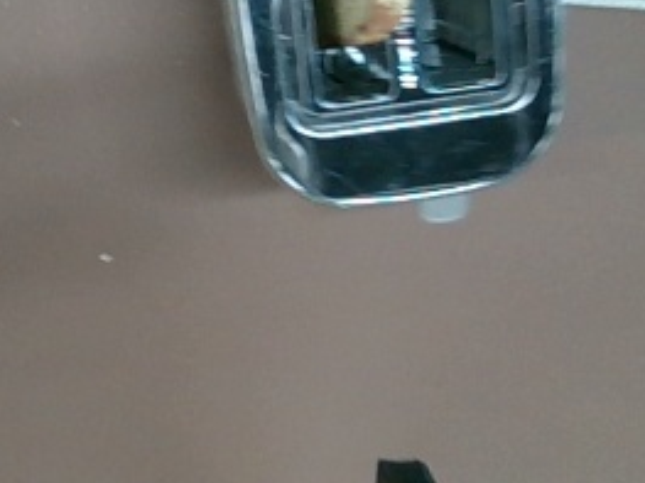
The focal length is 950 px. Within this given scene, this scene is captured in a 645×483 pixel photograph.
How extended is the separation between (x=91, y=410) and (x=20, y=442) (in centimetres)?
5.9

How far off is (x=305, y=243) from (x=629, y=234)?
225 mm

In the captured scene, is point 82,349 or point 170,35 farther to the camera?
point 82,349

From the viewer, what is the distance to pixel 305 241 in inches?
26.51

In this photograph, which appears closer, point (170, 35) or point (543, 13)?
point (543, 13)

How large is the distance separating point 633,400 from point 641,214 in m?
0.141

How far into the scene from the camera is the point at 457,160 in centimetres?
48.1

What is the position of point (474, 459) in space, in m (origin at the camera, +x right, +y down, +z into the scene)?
(0.107, 0.158, 0.746)

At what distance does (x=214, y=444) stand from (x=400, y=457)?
137mm

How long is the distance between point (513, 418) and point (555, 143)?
0.673 ft

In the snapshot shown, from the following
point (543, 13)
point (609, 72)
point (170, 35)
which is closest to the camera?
point (543, 13)

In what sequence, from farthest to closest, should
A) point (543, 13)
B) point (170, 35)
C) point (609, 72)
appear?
point (609, 72)
point (170, 35)
point (543, 13)

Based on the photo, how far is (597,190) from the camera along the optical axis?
69.3cm

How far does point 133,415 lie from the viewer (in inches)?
27.41

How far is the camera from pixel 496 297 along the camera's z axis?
2.320ft

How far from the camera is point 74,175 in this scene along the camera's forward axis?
2.078 feet

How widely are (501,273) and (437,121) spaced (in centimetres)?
25.1

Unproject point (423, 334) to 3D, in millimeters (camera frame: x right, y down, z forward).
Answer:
(68, 64, 708)

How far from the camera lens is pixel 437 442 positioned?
2.418ft

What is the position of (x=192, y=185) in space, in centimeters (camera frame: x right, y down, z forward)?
(-9.0, -3.9, 64.9)

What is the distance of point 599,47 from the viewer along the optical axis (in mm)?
661

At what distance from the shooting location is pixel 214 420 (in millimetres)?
706
